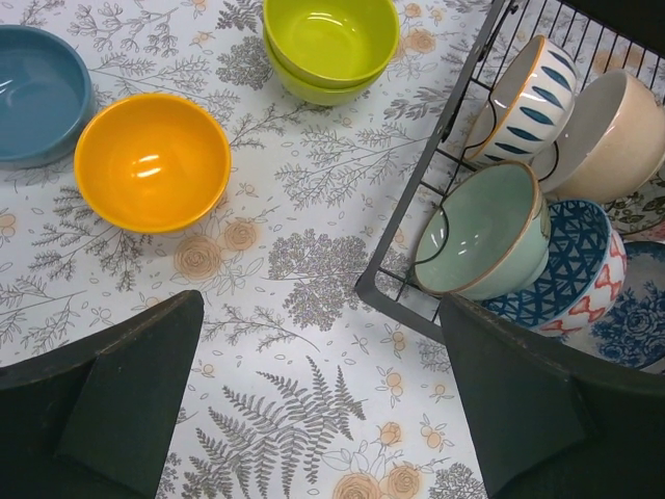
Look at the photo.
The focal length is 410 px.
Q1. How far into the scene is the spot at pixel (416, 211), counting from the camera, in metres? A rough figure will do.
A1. ~0.39 m

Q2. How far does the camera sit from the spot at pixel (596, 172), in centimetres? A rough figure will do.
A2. ~31 cm

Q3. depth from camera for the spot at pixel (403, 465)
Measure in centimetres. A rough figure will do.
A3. ~34 cm

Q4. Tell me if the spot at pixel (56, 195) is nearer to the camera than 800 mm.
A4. yep

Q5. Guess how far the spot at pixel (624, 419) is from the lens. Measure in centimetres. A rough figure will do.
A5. ~6 cm

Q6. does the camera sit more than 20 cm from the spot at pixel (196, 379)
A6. yep

